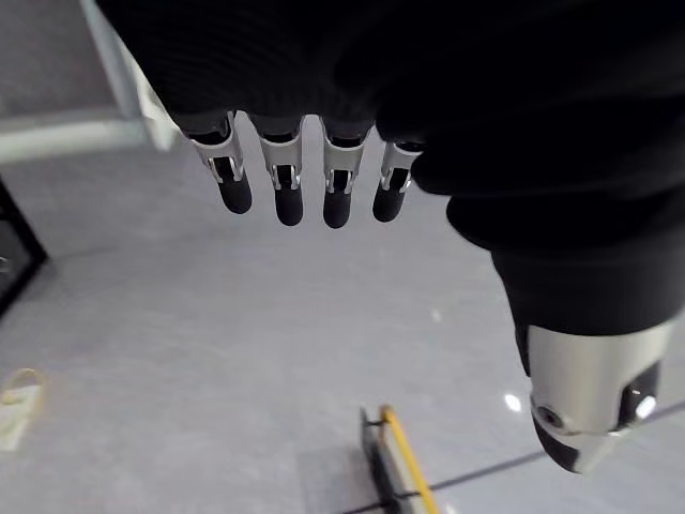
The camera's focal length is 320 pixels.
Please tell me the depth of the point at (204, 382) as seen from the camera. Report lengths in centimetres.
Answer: 70.6 cm.
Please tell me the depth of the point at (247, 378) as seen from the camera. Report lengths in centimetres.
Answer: 71.3 cm.
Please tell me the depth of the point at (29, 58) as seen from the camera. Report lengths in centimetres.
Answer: 92.8 cm.
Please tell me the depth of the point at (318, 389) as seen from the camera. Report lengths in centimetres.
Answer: 68.9 cm.
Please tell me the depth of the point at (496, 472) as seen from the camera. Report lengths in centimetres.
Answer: 54.5 cm.
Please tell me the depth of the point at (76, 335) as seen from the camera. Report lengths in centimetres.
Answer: 83.0 cm.
